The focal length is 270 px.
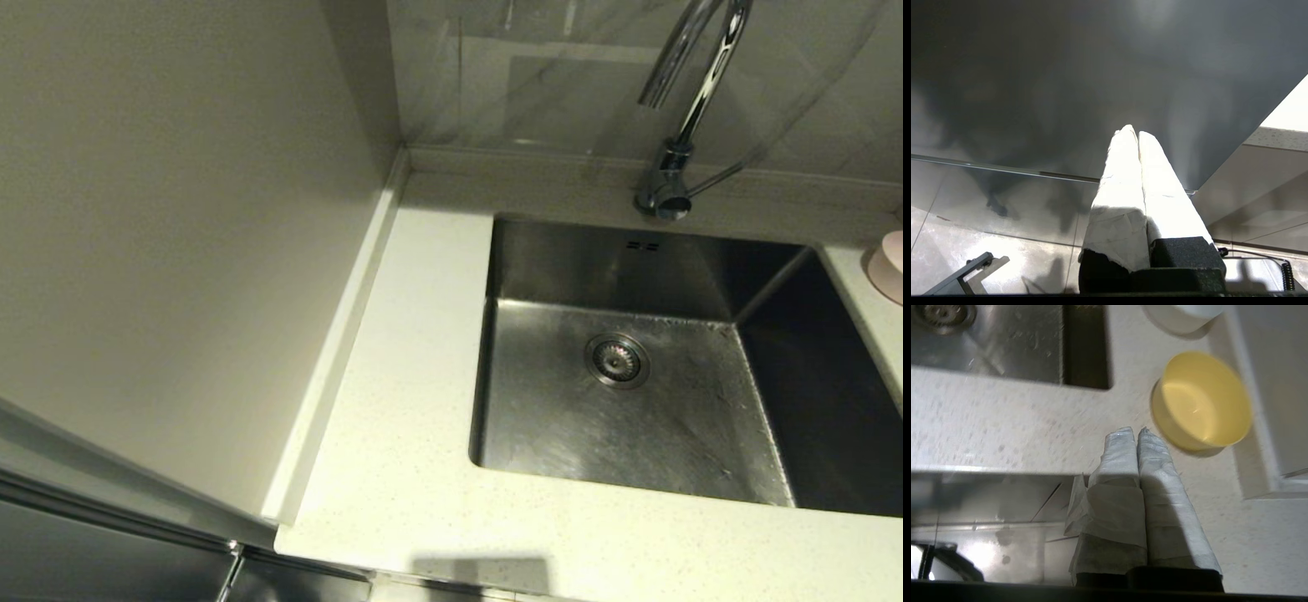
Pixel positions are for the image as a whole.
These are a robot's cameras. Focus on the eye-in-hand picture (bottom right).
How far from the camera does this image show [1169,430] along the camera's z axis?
0.308 m

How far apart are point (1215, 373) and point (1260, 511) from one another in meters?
0.188

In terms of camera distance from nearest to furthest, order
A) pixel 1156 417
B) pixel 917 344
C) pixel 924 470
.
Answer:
pixel 924 470, pixel 1156 417, pixel 917 344

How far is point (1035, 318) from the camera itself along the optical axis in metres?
0.616

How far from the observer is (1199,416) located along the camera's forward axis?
1.180ft

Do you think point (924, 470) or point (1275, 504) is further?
point (1275, 504)

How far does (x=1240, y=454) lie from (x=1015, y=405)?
11.13 inches

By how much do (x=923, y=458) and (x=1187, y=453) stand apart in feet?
0.903

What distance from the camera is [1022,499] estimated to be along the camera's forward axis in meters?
0.355

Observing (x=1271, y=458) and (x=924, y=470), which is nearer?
(x=924, y=470)

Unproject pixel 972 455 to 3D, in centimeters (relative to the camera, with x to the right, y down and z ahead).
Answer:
(-12.5, 0.1, 24.3)

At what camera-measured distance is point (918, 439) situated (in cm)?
23.2

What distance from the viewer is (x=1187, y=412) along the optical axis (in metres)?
0.356

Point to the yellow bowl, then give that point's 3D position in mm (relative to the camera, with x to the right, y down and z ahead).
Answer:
(1202, 401), at (127, -72, 368)

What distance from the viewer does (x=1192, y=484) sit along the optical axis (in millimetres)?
320

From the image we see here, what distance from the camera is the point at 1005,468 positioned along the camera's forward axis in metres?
0.249

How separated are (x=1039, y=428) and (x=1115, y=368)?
0.422 ft

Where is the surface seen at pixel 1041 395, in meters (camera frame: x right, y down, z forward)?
(-0.073, -0.062, 0.286)
